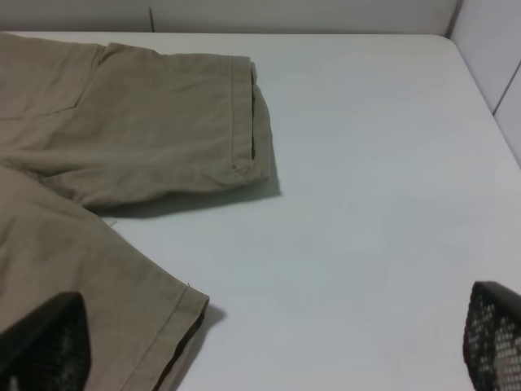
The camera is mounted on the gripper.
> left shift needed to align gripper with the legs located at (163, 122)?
Yes
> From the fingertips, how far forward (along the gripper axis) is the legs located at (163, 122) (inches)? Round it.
17in.
